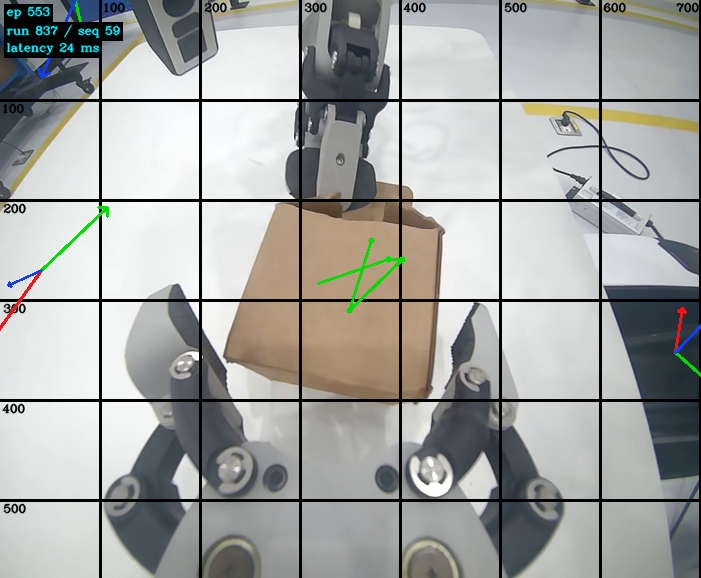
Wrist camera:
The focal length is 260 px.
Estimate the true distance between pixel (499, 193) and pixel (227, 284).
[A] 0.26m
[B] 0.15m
A
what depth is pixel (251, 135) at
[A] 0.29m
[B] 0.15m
A
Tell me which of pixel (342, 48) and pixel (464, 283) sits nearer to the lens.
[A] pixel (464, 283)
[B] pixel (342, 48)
B
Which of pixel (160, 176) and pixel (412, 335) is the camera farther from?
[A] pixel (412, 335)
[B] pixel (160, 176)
B
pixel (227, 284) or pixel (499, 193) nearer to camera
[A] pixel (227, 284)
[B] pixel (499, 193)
A
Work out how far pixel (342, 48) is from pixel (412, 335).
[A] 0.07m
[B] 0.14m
B
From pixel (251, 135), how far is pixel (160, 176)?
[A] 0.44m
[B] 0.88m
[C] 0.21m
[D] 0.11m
D
